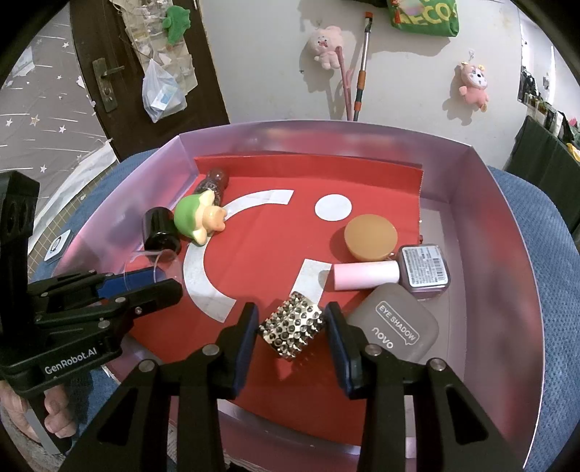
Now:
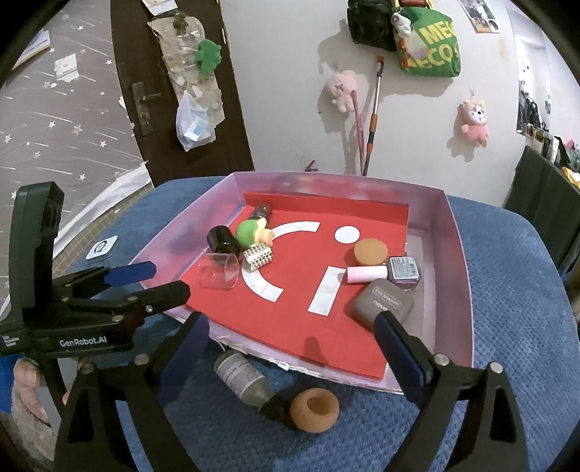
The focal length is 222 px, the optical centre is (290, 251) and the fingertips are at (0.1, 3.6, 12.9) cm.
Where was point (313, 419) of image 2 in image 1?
out of view
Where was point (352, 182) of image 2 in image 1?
[339, 132]
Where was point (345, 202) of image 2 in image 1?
[330, 160]
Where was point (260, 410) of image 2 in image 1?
out of view
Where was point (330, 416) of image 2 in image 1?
out of view
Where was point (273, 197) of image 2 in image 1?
[231, 160]
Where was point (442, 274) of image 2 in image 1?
[471, 268]
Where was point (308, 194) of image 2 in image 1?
[279, 152]
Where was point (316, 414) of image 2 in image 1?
out of view
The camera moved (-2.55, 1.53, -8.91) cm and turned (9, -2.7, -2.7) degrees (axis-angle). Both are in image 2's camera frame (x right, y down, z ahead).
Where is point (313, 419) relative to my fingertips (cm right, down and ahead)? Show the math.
Same point in image 1: out of view, so can't triangulate
Depth ≈ 11.9 cm
Right of the camera ≈ 1.6 cm
Down from the camera ≈ 11.4 cm
From the fingertips = (right, down, depth) − fingertips = (1.6, 11.4, 11.9) − (0.1, 3.6, 12.9) = (1.5, 7.8, -1.0) cm
Would closing now pinch that exact spot? no
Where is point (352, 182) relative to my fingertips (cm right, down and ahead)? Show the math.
Same point in image 1: (339, 132)
Lens distortion: too large to triangulate
Depth ≈ 26.9 cm
Right of the camera ≈ 7.9 cm
Down from the camera ≈ -8.9 cm
From the fingertips = (right, down, depth) − fingertips = (7.9, -8.9, 26.9) − (0.1, 3.6, 12.9) = (7.8, -12.5, 14.0) cm
Would closing now pinch that exact spot? no
